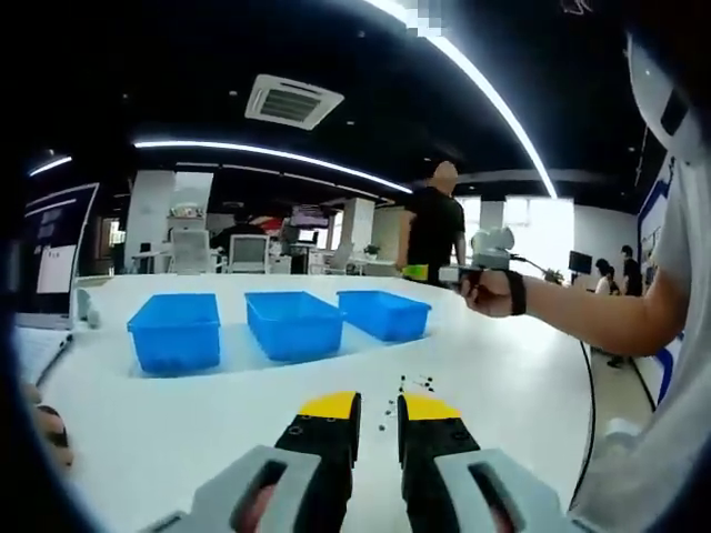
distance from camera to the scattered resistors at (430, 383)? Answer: 10.1 inches
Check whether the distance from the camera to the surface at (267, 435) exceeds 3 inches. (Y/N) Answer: Y
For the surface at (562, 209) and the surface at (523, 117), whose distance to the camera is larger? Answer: the surface at (562, 209)
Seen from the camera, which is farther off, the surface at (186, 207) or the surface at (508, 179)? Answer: the surface at (508, 179)
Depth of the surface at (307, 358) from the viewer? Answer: 11.4 inches
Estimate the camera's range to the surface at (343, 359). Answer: 11.9 inches
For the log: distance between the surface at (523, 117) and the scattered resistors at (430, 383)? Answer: 118.5 inches
